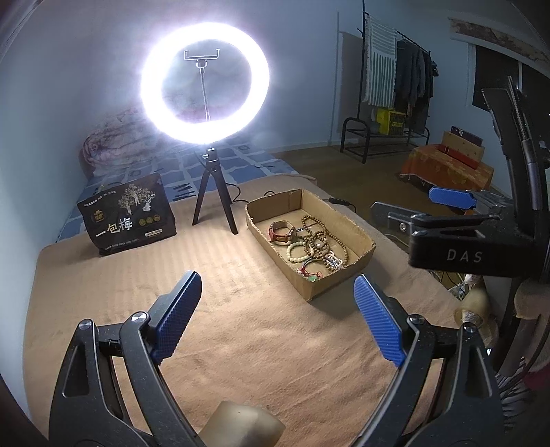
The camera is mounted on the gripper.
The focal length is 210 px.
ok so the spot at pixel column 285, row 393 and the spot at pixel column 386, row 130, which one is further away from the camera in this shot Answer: The spot at pixel column 386, row 130.
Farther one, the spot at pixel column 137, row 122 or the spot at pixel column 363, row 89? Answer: The spot at pixel column 363, row 89.
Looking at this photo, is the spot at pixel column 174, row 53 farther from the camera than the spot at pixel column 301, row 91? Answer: Nope.
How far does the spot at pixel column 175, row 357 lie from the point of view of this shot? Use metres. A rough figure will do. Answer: 0.25m.
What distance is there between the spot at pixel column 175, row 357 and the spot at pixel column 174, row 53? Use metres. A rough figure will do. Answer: 0.53m.
